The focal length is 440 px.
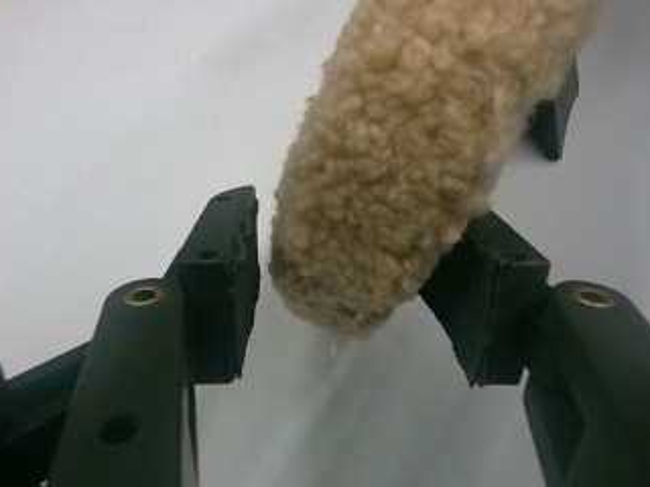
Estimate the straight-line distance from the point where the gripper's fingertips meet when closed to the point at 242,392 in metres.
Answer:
0.066

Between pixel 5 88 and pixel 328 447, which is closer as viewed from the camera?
pixel 328 447

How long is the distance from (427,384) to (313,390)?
0.115 ft

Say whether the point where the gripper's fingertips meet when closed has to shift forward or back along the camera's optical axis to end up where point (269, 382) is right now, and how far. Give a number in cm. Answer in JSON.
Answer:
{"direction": "forward", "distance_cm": 3.2}

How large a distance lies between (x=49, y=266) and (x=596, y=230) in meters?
0.211

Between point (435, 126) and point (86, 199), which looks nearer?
point (435, 126)

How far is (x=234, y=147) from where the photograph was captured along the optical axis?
207 mm

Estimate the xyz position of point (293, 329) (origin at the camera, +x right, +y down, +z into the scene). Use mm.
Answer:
(-11, 29, 150)

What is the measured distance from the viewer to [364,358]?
0.466 ft

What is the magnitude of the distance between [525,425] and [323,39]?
0.223 meters

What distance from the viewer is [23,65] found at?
27.1 centimetres

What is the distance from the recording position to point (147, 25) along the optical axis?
11.37 inches

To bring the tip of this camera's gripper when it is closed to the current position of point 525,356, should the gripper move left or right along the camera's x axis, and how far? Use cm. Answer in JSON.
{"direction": "right", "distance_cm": 3.6}

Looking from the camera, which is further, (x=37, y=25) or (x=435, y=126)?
(x=37, y=25)

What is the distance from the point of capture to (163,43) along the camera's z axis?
0.893 ft

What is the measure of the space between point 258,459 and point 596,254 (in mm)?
133

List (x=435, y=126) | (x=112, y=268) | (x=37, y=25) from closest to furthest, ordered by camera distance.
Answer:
(x=435, y=126), (x=112, y=268), (x=37, y=25)

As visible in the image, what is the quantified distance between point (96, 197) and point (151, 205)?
29 mm

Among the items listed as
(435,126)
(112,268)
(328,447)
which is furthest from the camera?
(112,268)

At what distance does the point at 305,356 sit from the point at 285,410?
18 mm

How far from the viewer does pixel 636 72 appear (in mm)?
217

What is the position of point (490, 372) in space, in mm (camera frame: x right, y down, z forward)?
(32, 25, 87)

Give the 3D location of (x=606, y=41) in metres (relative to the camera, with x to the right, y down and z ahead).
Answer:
(0.148, -0.107, 0.235)

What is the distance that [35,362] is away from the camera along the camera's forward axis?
0.486ft

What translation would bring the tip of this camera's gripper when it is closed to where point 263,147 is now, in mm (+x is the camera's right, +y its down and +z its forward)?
(-31, -41, 98)

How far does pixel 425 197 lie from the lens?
82 mm

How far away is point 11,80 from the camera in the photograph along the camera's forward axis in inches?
10.34
